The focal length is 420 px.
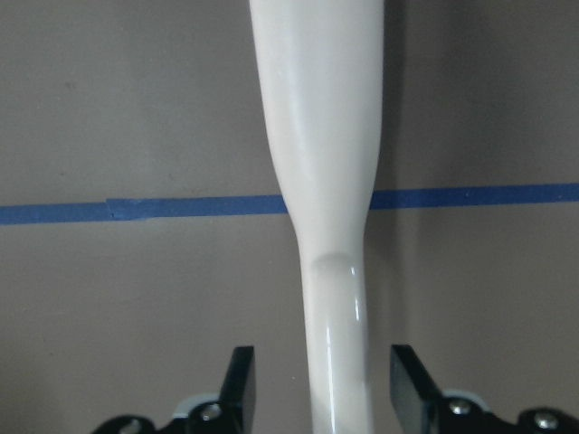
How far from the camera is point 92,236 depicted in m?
0.203

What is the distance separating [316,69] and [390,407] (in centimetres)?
21.6

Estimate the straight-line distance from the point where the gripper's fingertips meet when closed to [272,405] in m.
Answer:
0.113

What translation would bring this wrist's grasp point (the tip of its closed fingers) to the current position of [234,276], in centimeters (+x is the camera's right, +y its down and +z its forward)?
(-4.2, -2.8, 5.6)

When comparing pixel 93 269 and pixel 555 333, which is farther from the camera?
pixel 555 333

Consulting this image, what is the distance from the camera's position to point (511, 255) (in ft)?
0.712

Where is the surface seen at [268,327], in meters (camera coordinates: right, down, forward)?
(-0.015, 0.063, 0.230)

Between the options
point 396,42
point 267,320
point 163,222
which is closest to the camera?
point 396,42

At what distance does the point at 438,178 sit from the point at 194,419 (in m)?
0.148

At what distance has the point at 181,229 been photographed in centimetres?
20.3

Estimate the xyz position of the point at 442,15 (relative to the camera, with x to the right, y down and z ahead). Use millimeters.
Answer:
(60, -80, 168)

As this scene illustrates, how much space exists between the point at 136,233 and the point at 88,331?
0.225 feet

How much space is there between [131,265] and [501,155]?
18.7 cm

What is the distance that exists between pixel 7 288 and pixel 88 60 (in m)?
0.127

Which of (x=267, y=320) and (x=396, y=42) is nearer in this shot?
(x=396, y=42)

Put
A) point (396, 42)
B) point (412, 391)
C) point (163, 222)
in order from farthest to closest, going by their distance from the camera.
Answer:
point (163, 222) → point (396, 42) → point (412, 391)

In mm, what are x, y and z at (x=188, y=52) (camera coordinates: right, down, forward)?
(-43, -66, 170)

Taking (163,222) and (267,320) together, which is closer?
(163,222)

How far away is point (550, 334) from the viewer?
240mm

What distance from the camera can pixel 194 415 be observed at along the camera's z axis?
0.356 feet

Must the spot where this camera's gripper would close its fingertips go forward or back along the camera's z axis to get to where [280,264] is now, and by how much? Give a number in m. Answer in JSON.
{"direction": "forward", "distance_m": 0.054}

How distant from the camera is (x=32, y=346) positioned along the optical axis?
229 millimetres

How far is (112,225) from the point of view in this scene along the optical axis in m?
0.201

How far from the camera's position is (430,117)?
0.608ft

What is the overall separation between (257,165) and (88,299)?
11.6 centimetres

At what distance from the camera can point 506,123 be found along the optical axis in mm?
188

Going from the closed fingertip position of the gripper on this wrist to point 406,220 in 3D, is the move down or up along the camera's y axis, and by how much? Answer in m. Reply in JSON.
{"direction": "up", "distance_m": 0.057}
